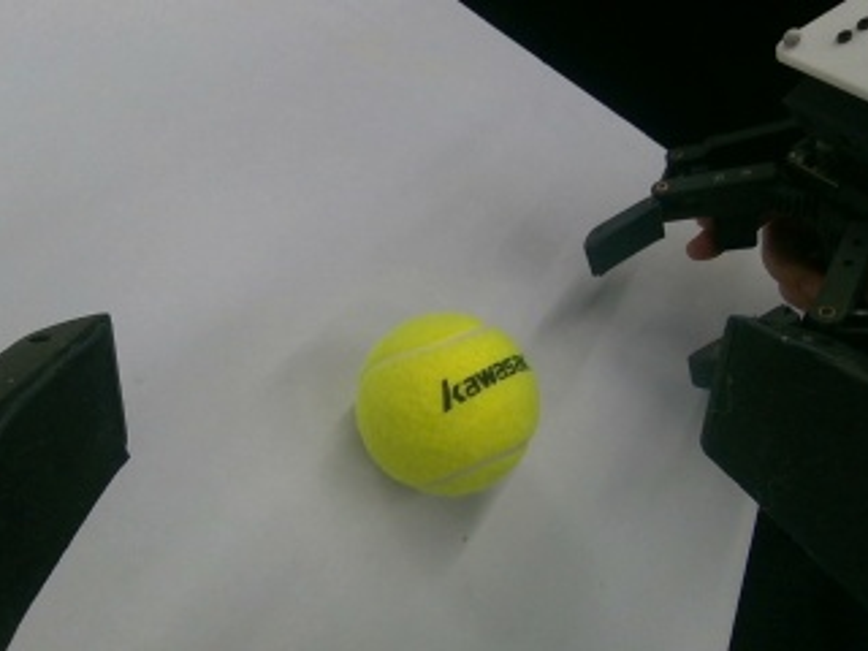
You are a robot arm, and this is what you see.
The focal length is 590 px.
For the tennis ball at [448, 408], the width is 0.061 m.
